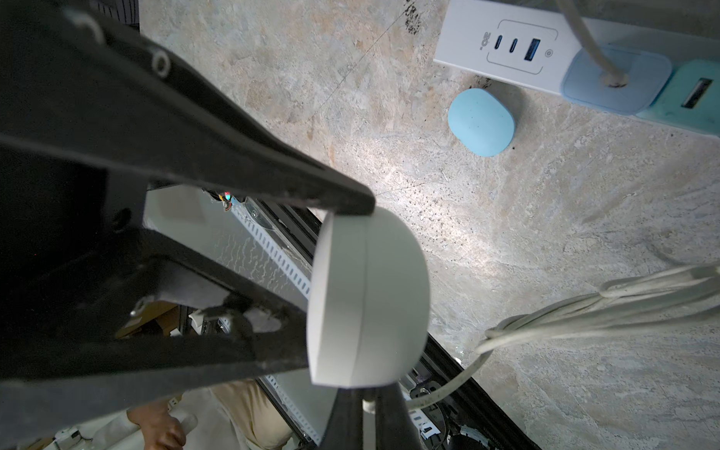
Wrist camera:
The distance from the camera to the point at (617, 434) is 0.264 m.
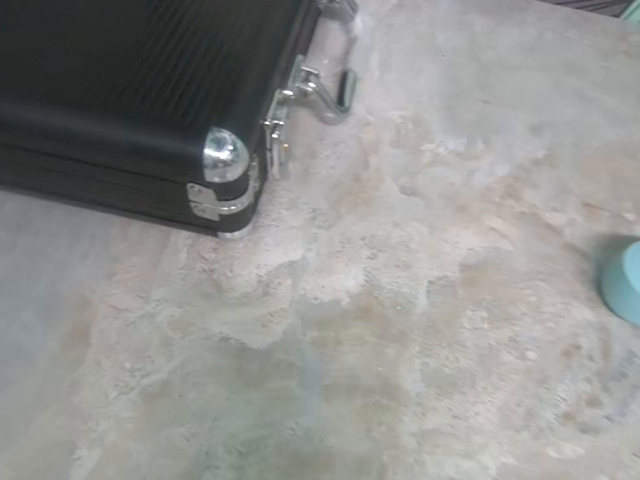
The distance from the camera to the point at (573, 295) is 0.239 m.
